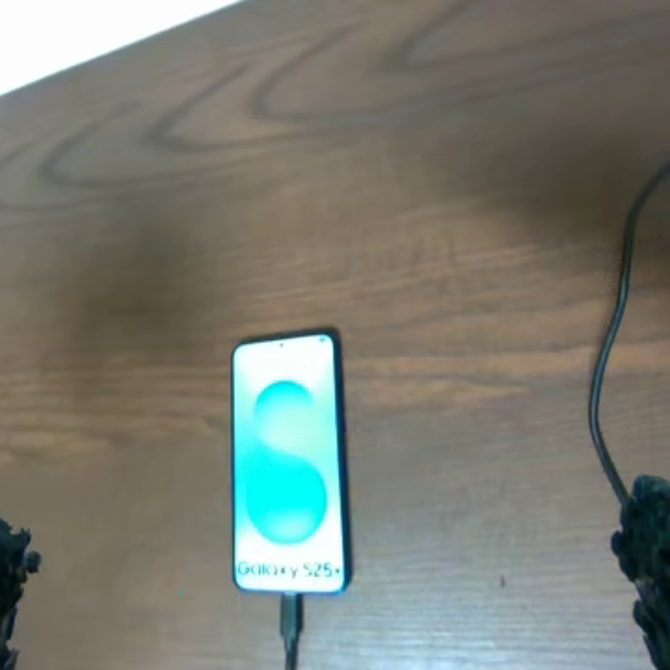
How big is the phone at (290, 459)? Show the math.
True span ≈ 15.9 cm
Edges: (289, 334), (292, 592)
Span in the image = sqrt((292 - 289)^2 + (592 - 334)^2) = 258 px
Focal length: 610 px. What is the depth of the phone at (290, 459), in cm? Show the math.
Depth = focal length * true span / span in the image = 610 * 15.9 / 258 = 37.6 cm
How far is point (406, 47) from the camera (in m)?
0.431
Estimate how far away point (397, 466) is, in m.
0.364
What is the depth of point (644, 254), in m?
0.342
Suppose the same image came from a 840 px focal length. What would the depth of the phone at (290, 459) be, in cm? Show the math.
Depth = focal length * true span / span in the image = 840 * 15.9 / 258 = 51.8 cm
